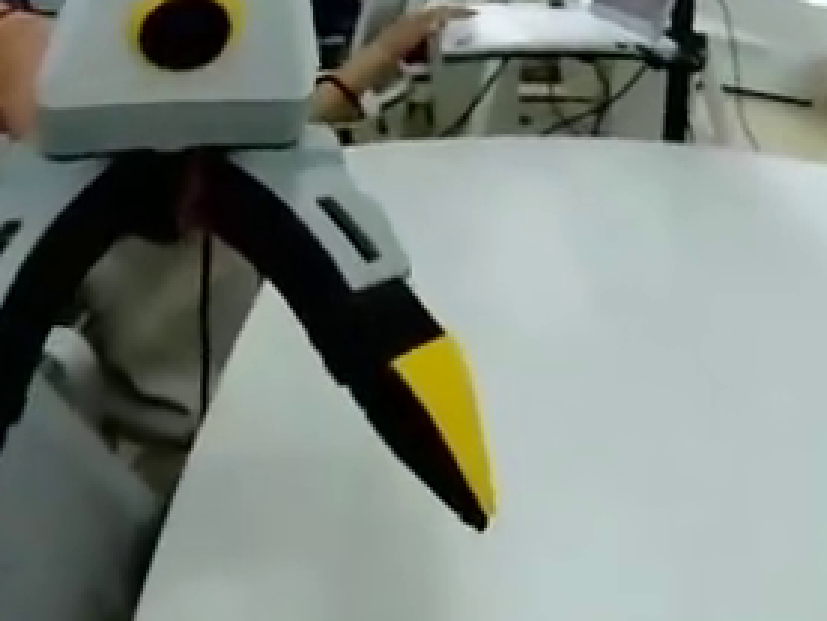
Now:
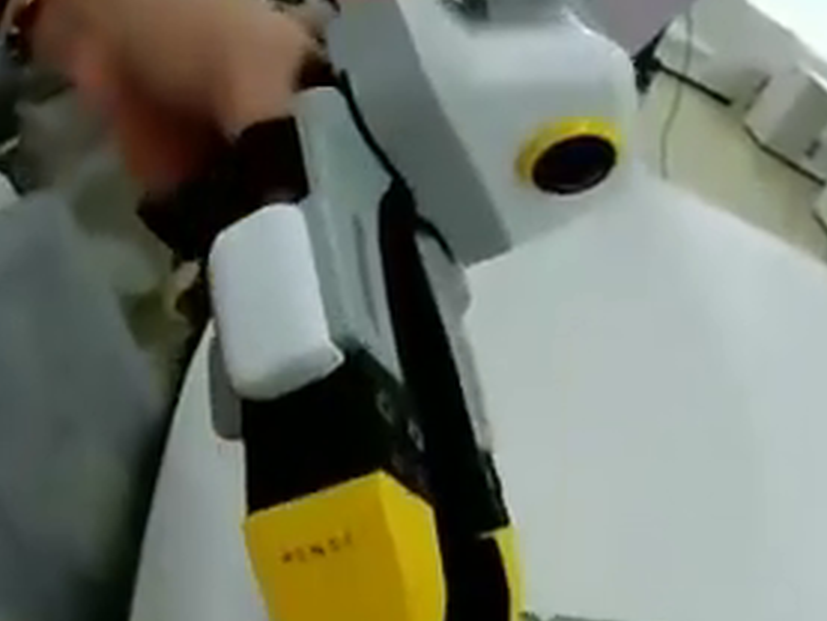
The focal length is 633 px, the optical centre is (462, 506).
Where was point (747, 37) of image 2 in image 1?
[798, 29]
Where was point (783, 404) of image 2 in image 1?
out of view
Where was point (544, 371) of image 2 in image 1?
[664, 369]
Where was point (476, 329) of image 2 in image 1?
[562, 340]
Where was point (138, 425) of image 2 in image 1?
[125, 535]
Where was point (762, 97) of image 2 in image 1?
out of view
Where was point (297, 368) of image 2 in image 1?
moved
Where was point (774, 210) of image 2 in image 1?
out of view
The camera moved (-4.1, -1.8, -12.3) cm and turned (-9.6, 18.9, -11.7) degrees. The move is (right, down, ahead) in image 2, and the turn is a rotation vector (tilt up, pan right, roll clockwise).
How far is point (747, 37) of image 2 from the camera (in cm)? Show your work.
Same point in image 1: (798, 29)
Lens distortion: too large to triangulate
Depth by eye ~ 334.0 cm
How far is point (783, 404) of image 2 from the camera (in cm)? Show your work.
Same point in image 1: out of view, so can't triangulate
Depth by eye ~ 55.5 cm
